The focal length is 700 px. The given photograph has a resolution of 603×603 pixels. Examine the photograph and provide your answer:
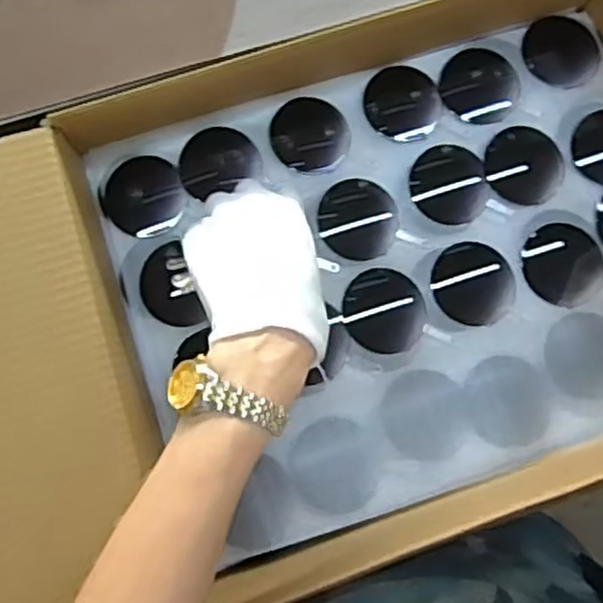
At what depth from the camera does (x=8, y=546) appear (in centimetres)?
38.9

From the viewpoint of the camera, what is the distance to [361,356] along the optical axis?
496mm

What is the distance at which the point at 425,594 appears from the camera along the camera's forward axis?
0.441m

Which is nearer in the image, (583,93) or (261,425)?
(261,425)

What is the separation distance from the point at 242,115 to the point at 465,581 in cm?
33.6

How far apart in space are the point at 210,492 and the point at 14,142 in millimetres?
229

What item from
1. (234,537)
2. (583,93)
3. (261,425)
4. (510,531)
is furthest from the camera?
(510,531)

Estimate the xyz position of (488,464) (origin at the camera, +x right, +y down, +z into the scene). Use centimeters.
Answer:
(12.2, 10.2, 49.5)

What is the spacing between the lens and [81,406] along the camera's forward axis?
0.396 m

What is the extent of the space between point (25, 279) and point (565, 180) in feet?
1.253

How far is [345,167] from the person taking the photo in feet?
1.664

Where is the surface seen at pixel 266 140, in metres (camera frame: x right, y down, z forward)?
(-0.026, -0.120, 0.501)

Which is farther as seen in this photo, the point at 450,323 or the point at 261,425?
the point at 450,323

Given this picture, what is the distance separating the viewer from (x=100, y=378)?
398mm

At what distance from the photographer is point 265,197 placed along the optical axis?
436mm

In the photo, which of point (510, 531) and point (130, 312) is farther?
point (510, 531)

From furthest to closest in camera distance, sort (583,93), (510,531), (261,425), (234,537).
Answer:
(510,531) > (583,93) > (234,537) > (261,425)

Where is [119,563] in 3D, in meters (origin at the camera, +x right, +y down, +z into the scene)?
(-0.085, 0.117, 0.340)

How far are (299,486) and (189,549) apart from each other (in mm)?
148

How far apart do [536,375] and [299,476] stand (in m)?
0.176

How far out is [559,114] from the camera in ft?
1.695

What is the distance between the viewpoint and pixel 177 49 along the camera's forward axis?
42.0 cm

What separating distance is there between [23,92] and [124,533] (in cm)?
25.6
